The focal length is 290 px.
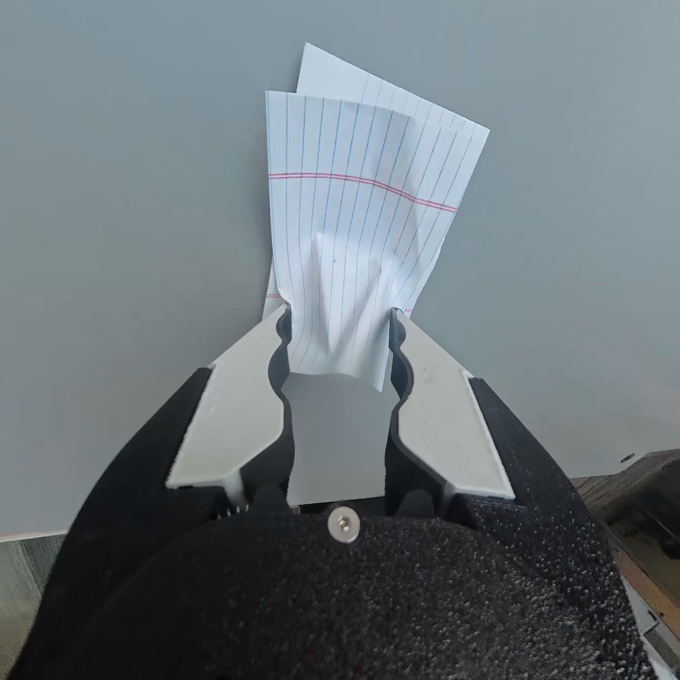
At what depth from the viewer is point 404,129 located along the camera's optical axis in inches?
4.92

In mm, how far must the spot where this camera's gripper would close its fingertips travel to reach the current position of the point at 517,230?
130

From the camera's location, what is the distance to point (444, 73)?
0.123 metres

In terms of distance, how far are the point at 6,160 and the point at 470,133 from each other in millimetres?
189

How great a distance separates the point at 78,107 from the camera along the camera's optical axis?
0.097 m

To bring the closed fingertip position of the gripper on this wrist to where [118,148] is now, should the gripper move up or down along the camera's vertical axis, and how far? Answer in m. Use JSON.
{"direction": "up", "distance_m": 0.057}

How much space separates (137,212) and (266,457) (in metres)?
0.117

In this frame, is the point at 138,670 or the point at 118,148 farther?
the point at 118,148

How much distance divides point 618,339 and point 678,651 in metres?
7.991

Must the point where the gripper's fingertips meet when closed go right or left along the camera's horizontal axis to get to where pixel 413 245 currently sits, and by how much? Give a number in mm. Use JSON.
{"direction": "right", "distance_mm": 41}

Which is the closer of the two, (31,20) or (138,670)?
(138,670)

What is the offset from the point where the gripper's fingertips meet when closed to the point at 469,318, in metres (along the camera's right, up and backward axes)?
(0.098, 0.002, -0.065)

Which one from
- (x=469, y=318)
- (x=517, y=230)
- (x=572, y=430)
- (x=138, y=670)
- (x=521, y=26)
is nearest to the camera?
(x=138, y=670)

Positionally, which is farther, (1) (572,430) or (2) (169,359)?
(1) (572,430)

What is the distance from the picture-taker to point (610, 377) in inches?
13.90

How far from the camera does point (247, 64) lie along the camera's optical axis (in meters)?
0.104

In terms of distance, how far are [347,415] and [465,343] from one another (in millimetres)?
115

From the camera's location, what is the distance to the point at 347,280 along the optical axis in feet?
0.490

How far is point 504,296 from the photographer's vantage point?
21.5 cm

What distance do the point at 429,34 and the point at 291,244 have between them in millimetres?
99

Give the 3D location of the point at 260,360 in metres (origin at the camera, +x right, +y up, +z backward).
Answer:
(-0.027, -0.007, -0.098)

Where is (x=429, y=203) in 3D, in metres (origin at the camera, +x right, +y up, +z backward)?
(0.046, 0.070, -0.147)

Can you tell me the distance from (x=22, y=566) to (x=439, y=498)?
239.7 cm

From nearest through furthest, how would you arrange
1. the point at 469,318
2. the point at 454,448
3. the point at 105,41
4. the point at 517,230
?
the point at 454,448
the point at 105,41
the point at 517,230
the point at 469,318

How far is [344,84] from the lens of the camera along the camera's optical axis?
0.115 metres

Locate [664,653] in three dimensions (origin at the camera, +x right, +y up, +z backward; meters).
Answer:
(5.037, -4.872, -4.432)

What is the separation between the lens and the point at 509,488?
6.2cm
